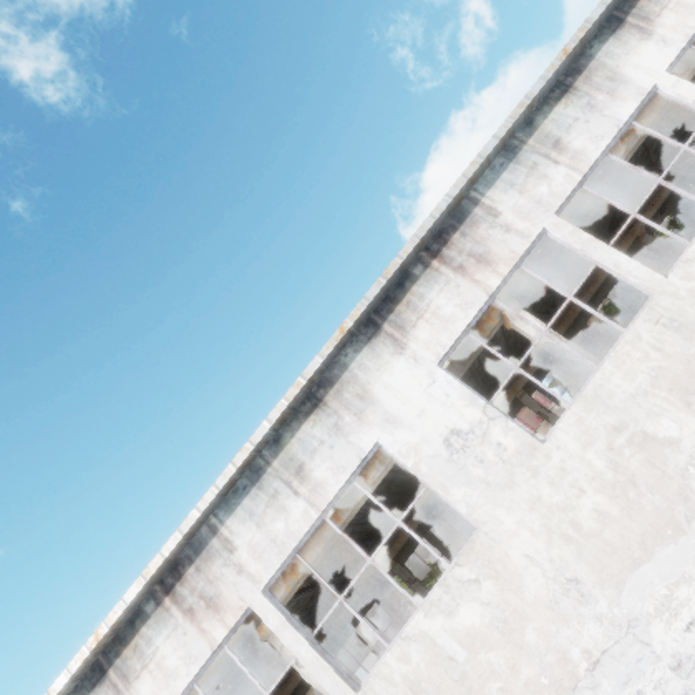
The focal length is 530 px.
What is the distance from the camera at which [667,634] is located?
328 inches

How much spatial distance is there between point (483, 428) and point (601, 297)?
69.2ft

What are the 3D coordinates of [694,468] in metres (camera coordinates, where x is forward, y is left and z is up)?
(8.79, -6.21, -2.17)

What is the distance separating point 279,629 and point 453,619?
11.2ft

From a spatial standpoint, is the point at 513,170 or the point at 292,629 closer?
the point at 292,629

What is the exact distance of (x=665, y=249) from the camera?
953 inches

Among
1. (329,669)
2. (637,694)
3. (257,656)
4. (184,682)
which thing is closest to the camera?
(637,694)

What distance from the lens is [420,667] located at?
9507mm

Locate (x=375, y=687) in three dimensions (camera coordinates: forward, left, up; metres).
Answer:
(9.68, -0.57, -6.19)

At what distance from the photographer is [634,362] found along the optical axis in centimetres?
957

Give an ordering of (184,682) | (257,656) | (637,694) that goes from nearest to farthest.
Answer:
(637,694) < (184,682) < (257,656)

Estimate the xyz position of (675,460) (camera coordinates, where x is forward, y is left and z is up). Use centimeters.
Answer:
(892, -595, -204)

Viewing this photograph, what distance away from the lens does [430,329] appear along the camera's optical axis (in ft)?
36.4

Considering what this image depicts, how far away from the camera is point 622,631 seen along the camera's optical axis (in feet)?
28.1

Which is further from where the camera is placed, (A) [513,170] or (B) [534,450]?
(A) [513,170]

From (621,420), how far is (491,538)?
10.7 feet

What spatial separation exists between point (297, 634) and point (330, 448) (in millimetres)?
3543

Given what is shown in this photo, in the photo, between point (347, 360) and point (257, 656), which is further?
point (257, 656)

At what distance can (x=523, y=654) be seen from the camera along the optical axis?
29.5 ft

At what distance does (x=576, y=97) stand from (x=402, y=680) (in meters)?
12.5

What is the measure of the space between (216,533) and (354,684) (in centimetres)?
401

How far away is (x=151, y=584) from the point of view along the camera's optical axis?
1150 cm

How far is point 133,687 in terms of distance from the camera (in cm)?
1121
